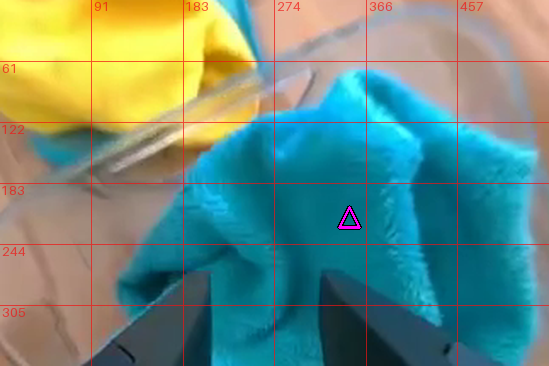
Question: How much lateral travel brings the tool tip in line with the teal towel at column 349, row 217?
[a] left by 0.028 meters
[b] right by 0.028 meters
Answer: b

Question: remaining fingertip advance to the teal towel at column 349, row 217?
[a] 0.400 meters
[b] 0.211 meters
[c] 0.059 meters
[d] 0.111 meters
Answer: c

